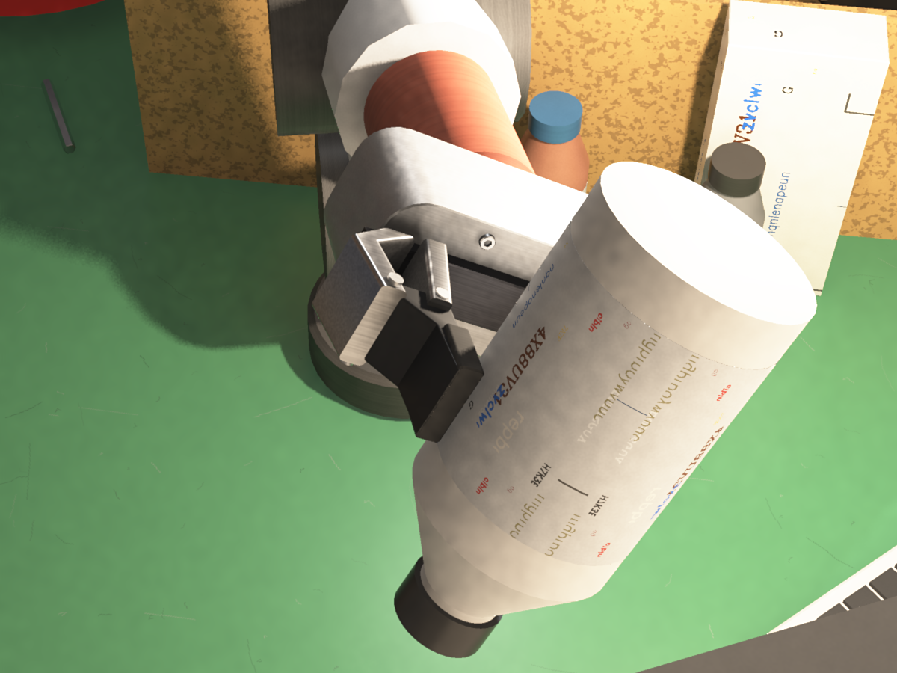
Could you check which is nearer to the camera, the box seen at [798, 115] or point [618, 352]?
point [618, 352]
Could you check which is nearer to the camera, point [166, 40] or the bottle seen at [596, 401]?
bottle seen at [596, 401]
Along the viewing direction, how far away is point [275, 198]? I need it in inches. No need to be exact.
42
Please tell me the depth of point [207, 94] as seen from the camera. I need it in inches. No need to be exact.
40
